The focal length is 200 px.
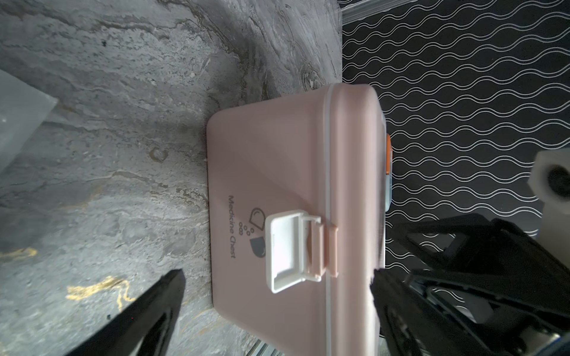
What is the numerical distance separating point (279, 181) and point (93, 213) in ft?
0.405

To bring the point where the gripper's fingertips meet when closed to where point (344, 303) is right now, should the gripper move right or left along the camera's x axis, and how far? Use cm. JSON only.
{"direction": "right", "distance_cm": 4.5}

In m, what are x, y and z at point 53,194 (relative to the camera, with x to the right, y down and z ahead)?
(-0.128, 0.014, 0.112)

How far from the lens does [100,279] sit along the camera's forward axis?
0.131 metres

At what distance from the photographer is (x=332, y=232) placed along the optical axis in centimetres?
13.4

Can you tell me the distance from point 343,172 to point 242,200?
9.2 cm

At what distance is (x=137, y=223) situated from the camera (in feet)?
0.488

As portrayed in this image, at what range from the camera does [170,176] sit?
0.559 ft

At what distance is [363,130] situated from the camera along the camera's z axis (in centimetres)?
13.1

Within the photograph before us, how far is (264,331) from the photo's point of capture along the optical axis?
17.5 cm

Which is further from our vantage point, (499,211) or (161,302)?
(499,211)

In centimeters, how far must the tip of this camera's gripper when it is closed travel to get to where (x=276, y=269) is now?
3.1

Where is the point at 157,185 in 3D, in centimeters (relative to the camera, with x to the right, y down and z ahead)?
(-10.0, 1.3, 16.2)

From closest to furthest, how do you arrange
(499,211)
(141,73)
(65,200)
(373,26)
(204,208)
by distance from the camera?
1. (65,200)
2. (141,73)
3. (204,208)
4. (499,211)
5. (373,26)

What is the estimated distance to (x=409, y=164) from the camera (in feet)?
2.112

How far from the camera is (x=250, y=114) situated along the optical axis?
172mm

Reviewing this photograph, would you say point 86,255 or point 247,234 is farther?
point 247,234

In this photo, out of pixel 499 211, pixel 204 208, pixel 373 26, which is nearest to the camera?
pixel 204 208

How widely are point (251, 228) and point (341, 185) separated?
0.285 ft

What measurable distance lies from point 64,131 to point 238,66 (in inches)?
6.88

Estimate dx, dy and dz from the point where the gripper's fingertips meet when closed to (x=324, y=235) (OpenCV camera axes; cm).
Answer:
(3.0, -0.8, 4.1)

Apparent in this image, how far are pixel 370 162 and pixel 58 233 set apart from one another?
0.630 feet

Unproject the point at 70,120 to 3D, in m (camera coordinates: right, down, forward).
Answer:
(-0.124, -0.027, 0.117)

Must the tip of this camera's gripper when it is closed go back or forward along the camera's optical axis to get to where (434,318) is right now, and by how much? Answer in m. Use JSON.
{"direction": "back", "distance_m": 0.032}

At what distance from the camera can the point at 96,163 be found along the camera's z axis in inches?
5.04

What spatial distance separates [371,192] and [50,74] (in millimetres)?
201

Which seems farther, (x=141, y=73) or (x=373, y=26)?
(x=373, y=26)
